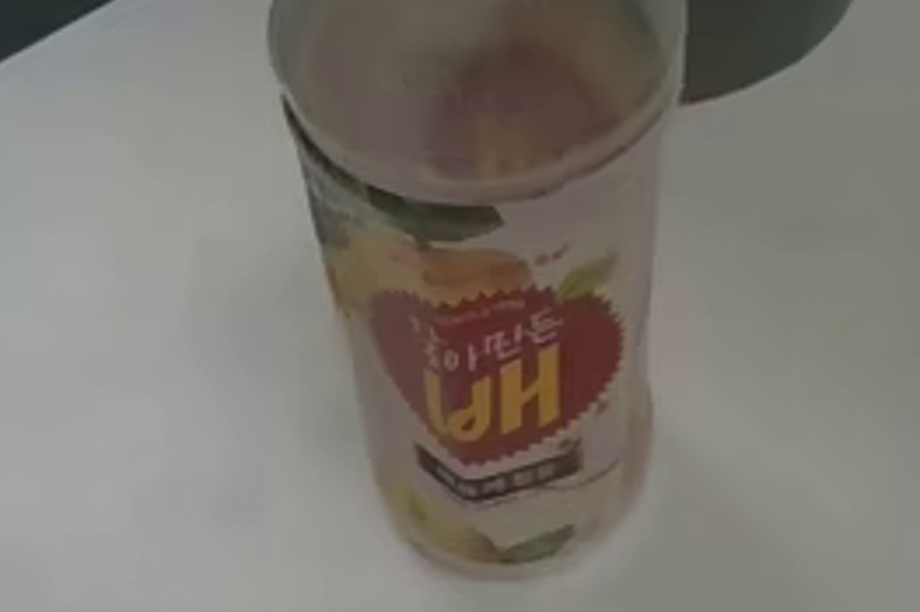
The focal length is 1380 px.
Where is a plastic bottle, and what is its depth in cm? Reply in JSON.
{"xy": [473, 64], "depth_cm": 19.6}
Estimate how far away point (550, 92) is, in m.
0.20
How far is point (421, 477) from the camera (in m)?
0.29
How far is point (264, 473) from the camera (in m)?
0.35
